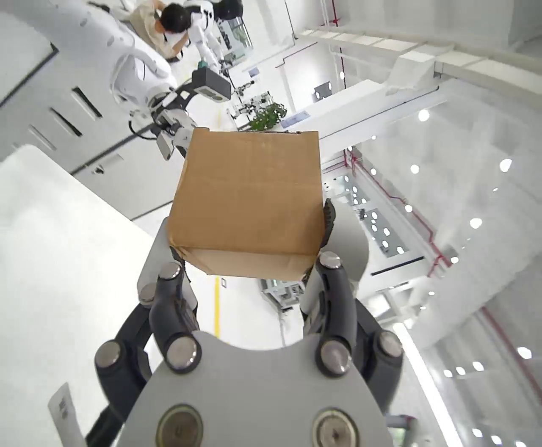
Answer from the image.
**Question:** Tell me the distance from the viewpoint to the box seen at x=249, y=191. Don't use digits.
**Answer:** One hundred eleven millimetres.

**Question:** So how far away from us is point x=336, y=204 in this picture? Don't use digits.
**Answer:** One hundred two millimetres.

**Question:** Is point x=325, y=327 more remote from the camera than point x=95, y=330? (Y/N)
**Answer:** N.

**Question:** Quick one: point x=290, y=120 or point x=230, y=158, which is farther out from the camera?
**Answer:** Point x=290, y=120.

